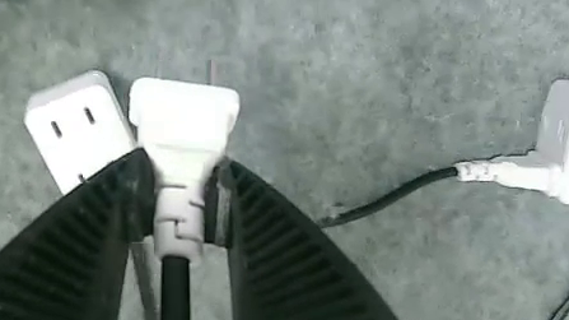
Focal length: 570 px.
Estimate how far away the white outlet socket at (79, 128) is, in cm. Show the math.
True span ≈ 3.2 cm
Endpoints: (39, 149), (120, 107)
Apparent span = √((120 - 39)² + (149 - 107)²) = 91 px
Depth = focal length · true span / apparent span = 570 · 3.2 / 91 = 20.0 cm
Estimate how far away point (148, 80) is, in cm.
13.6
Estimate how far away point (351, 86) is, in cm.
23.4
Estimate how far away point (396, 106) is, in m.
0.240
